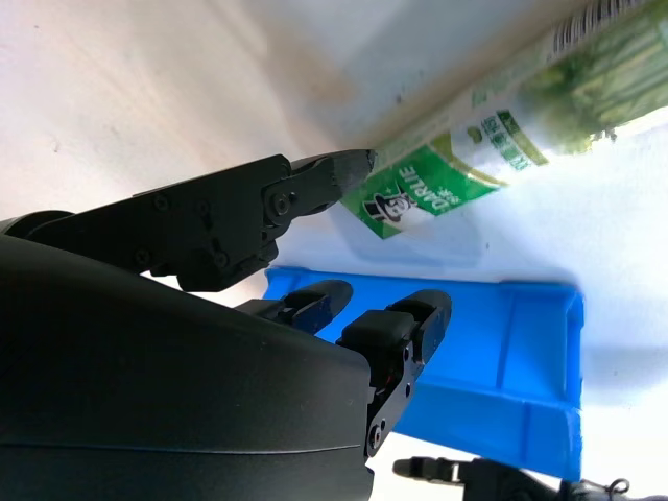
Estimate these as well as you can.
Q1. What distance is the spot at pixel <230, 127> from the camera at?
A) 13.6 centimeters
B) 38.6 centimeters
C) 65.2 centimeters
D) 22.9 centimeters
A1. D

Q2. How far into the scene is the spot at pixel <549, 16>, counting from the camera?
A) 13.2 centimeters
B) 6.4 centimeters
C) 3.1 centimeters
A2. A

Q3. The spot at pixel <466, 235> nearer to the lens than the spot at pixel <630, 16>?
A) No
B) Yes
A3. A

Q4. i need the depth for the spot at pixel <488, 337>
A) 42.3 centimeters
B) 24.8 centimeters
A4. B

